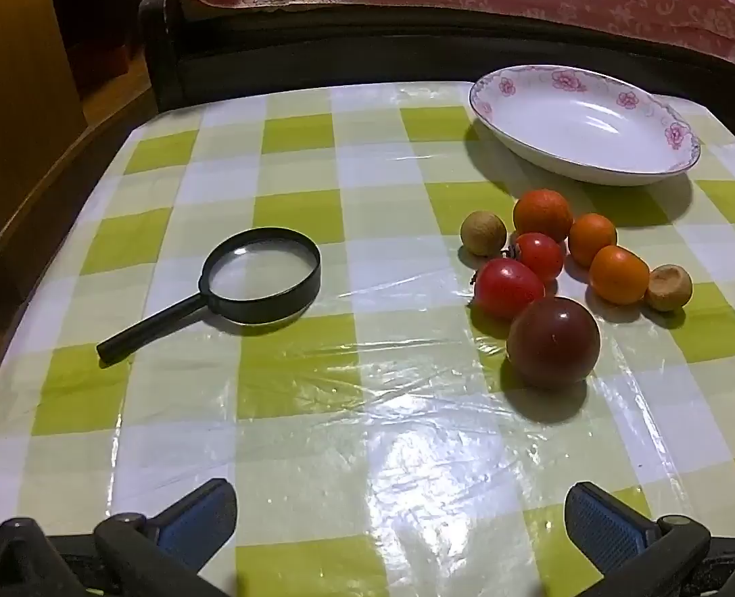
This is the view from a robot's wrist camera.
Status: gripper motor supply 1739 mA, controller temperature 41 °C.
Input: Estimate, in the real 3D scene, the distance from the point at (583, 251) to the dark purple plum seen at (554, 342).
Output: roughly 3 inches
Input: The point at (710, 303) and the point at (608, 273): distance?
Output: roughly 3 inches
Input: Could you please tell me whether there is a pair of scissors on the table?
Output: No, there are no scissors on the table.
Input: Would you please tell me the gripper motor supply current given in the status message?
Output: It is 1739 mA.
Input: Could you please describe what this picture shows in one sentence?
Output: A magnifying glass, a group of small round fruit-like objects and a shallow dish sit on a checked tablecloth, with two gripper jaws visible at the bottom edge.
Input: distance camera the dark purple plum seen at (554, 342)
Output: Roughly 8 inches.
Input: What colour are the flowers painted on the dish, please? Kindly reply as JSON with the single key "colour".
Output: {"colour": "pink"}
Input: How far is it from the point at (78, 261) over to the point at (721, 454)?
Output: Close to 15 inches.
